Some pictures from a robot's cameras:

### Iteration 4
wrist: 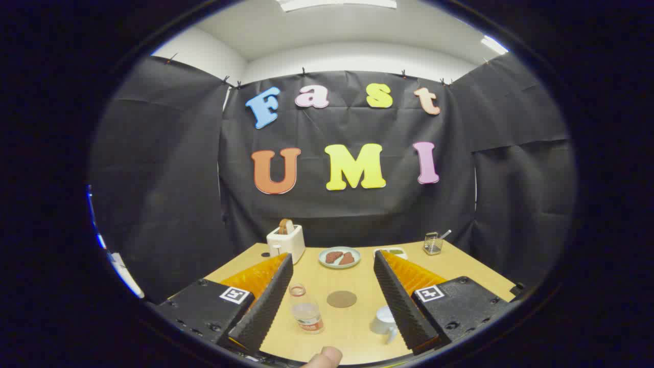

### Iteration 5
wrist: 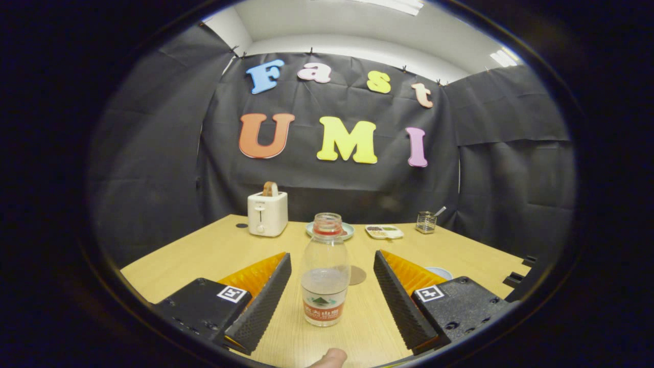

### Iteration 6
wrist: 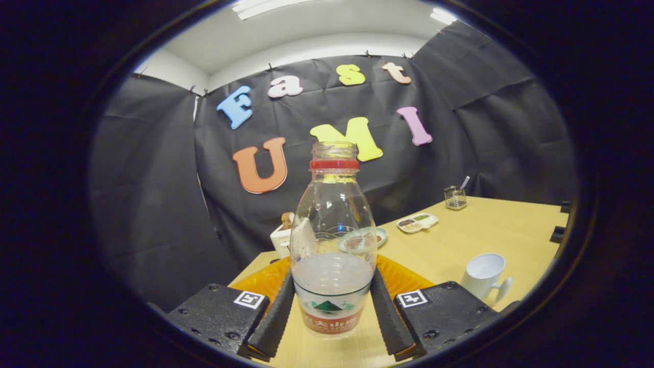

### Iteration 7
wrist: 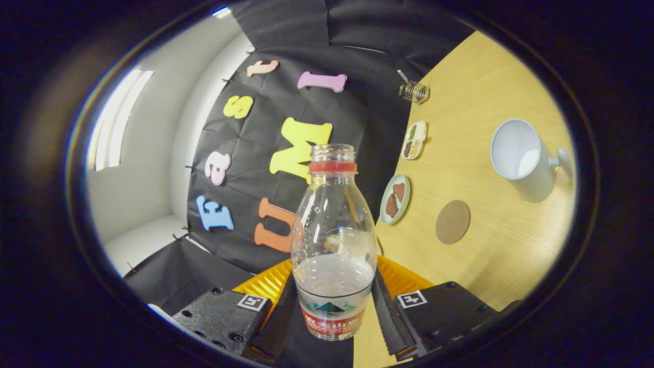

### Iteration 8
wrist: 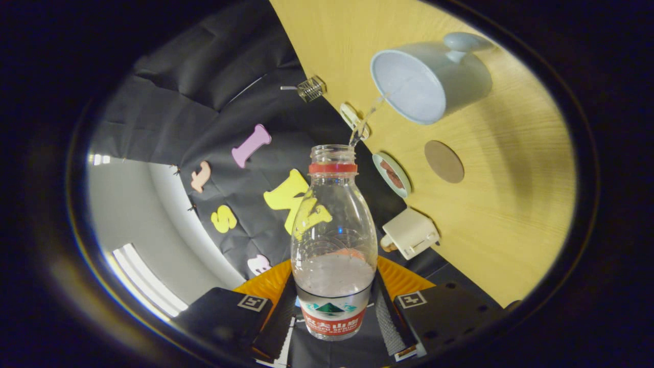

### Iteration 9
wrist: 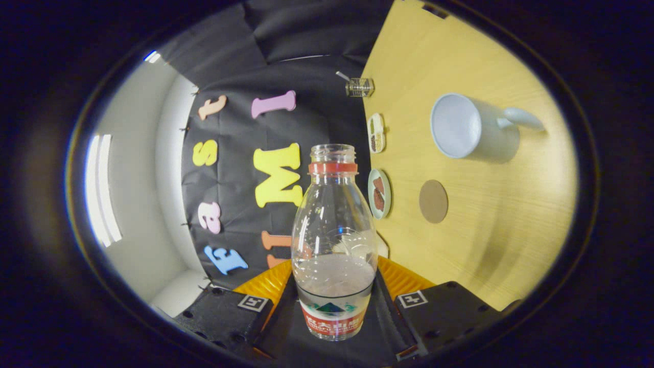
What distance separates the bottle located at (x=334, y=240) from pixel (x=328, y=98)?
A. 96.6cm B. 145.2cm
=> A.
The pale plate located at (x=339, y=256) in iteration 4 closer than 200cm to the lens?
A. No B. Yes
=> B.
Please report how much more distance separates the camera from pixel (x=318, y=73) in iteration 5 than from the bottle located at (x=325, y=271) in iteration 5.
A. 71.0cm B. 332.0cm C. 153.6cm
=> A.
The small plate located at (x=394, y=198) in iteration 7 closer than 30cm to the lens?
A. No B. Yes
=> A.
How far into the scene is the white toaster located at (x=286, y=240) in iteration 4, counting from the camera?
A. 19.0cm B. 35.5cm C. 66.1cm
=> C.
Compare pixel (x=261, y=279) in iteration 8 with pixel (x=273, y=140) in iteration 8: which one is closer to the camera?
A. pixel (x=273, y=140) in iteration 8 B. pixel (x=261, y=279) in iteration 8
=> B.
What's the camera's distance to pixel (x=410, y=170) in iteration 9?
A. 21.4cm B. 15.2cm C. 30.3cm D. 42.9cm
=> D.
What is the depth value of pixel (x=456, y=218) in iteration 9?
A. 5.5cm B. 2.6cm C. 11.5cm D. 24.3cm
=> D.
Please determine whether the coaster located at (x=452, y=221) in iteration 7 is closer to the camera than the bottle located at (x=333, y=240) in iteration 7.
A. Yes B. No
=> B.
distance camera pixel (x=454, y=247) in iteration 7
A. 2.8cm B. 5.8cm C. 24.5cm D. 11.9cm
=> C.
